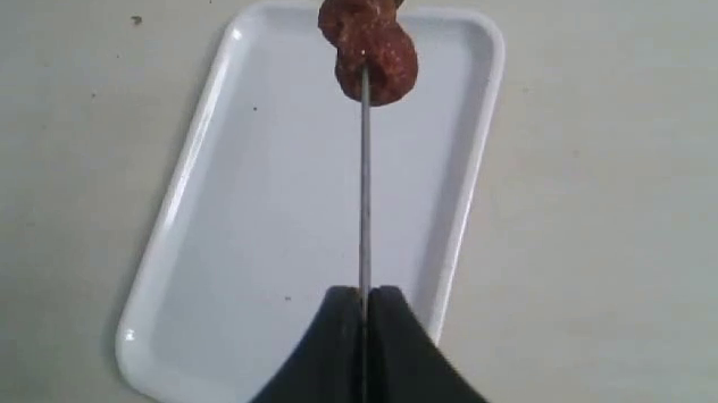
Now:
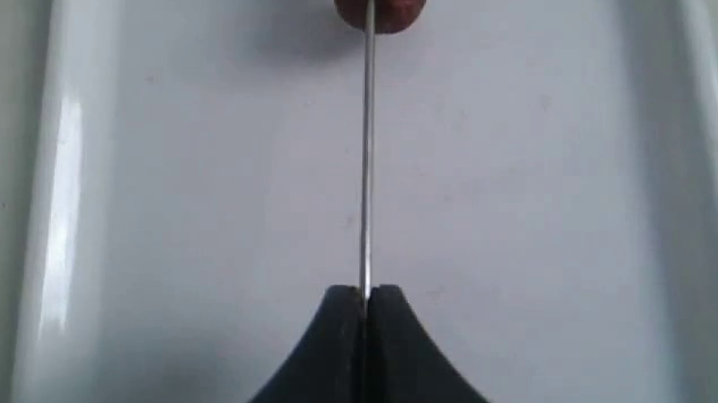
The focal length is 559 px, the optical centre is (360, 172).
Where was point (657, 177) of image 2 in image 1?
[425, 268]
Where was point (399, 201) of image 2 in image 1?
[314, 243]
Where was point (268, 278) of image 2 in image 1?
[250, 261]
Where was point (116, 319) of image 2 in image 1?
[187, 259]
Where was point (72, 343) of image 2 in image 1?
[167, 264]
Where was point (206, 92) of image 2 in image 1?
[253, 164]
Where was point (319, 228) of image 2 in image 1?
[277, 245]
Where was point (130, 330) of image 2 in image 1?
[190, 266]
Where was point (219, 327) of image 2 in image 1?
[224, 276]
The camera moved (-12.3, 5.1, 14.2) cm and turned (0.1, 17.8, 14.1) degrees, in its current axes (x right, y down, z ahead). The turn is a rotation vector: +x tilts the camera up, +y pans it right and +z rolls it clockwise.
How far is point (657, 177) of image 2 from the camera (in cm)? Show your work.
In image 1: (425, 268)
Lens distortion: small
With the camera's turn undone = (425, 268) rotated by (-0.1, -17.8, -14.1) degrees = (273, 272)
Parallax in x = 273 − 657 = -384 px
Pixels from centre = 273 − 360 = -87 px
Depth = (focal length × move right − pixels from centre × move ahead) ÷ parallax = (559 × (-12.3) − (-87) × 14.2) ÷ (-384) = (-6875.7 − (-1235.4)) ÷ (-384) = -5640.3 ÷ (-384) = 14.7 cm
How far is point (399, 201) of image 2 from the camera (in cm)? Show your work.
In image 1: (314, 243)
Lens distortion: small
With the camera's turn undone = (314, 243) rotated by (-0.1, -17.8, -14.1) degrees = (151, 281)
Parallax in x = 151 − 399 = -248 px
Pixels from centre = 151 − 360 = -209 px
Depth = (focal length × move right − pixels from centre × move ahead) ÷ parallax = (559 × (-12.3) − (-209) × 14.2) ÷ (-248) = (-6875.7 − (-2967.8)) ÷ (-248) = -3907.9 ÷ (-248) = 15.8 cm
